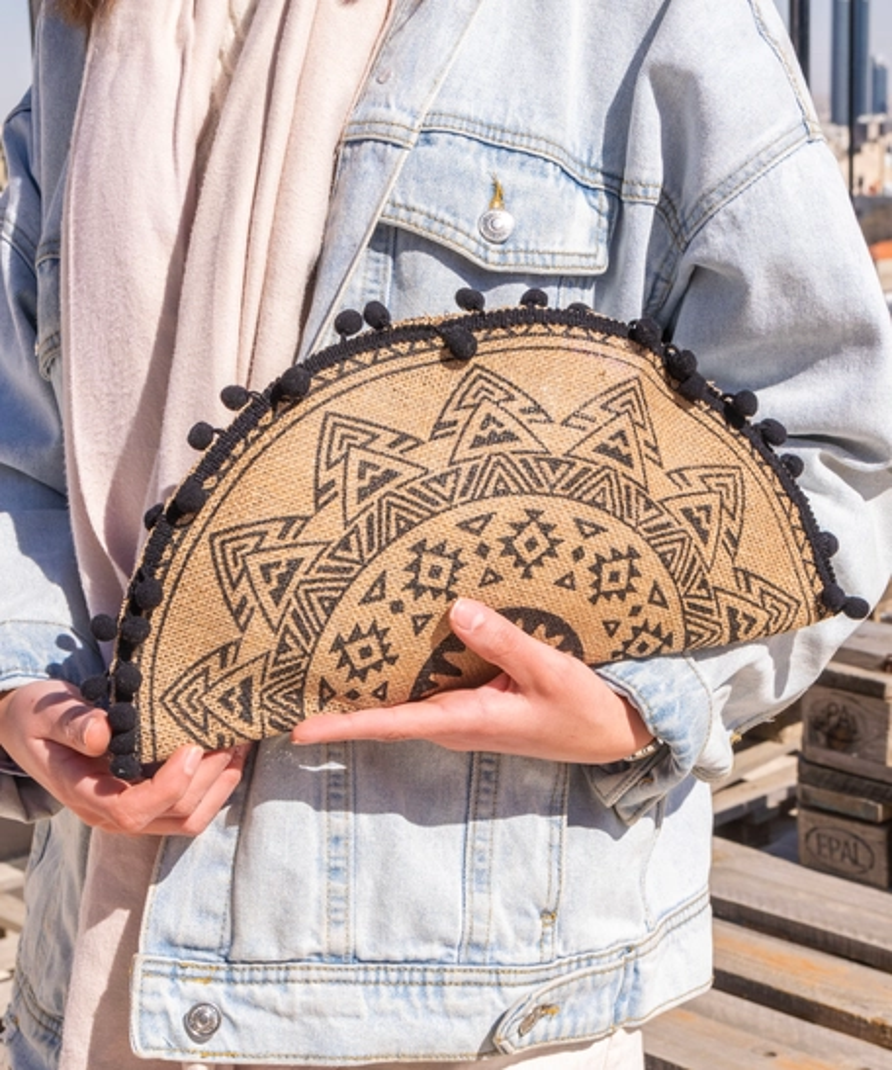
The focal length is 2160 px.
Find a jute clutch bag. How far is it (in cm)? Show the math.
Location: (454, 515)
Opposite edges: (96, 621), (783, 439)
Size in the image = sqrt((783 - 96)^2 + (621 - 439)^2) = 711 px
Actual size: about 33.3 cm
Depth = focal length * actual size / size in the image = 2160 * 33.3 / 711 = 101.2 cm
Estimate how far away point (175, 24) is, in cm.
110.9
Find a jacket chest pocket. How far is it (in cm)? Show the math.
Location: (484, 229)
Opposite edges: (372, 239), (613, 218)
Size in the image = sqrt((613 - 372)^2 + (239 - 218)^2) = 242 px
Actual size: about 11.9 cm
Depth = focal length * actual size / size in the image = 2160 * 11.9 / 242 = 106.2 cm
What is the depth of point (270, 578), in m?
1.002
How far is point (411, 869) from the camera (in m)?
1.060
